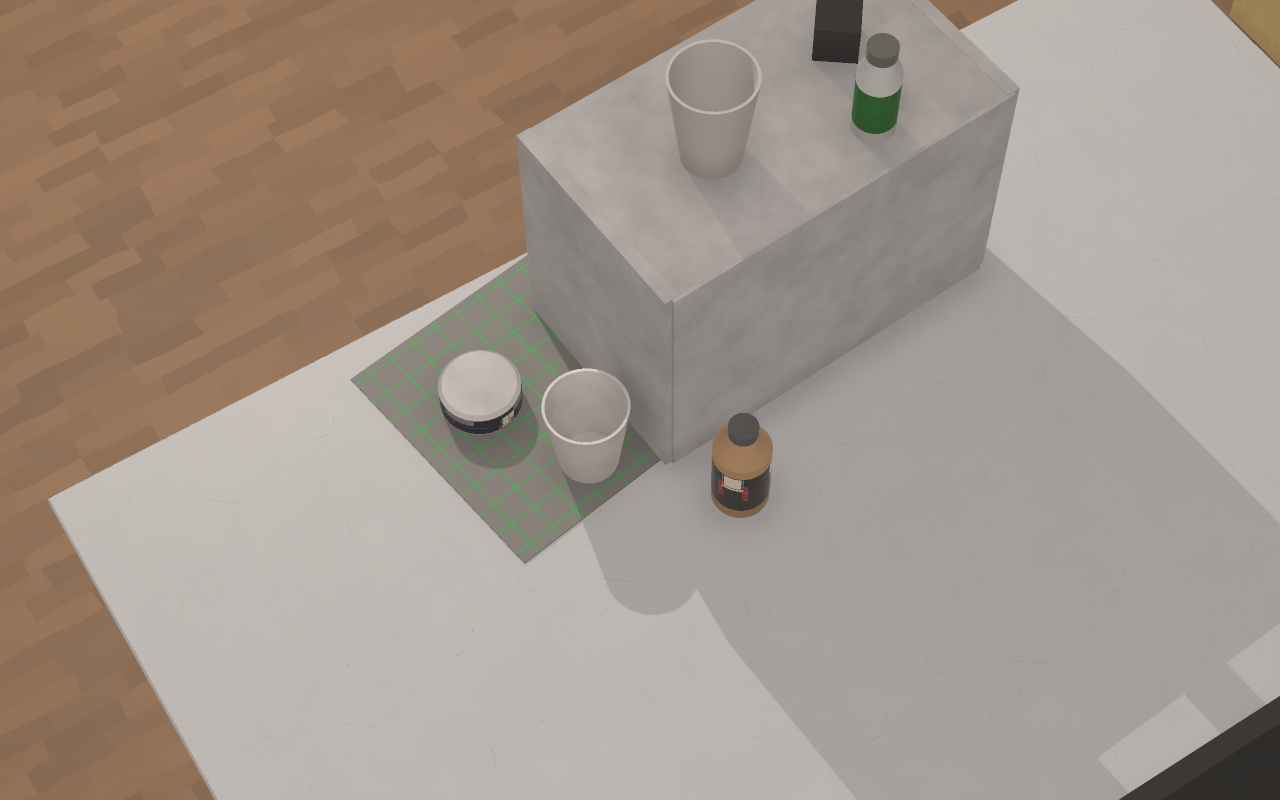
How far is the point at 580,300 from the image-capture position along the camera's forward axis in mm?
2193

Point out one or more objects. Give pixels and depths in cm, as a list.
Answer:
- can (480, 392): 224.8 cm
- cup (712, 89): 205.2 cm

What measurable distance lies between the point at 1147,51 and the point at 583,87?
4.333ft

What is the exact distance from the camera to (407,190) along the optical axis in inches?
139.56

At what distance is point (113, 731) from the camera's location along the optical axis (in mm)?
3067

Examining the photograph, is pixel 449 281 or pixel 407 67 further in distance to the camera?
pixel 407 67

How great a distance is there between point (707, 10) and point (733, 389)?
1.66m

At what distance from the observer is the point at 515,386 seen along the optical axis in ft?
7.38

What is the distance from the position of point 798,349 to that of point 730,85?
0.31 m

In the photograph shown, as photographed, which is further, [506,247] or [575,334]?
[506,247]

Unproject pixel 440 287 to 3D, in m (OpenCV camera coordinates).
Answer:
(-0.309, -0.175, 3.447)

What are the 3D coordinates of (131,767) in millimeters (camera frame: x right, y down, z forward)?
(-696, 503, 3039)

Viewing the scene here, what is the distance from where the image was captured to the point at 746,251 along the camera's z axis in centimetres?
202.2

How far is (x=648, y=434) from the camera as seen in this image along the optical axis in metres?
2.23

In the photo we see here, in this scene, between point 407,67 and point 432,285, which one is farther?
point 407,67

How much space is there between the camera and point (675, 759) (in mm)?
2079

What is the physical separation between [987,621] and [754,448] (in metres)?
0.28

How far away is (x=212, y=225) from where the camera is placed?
351.3 cm
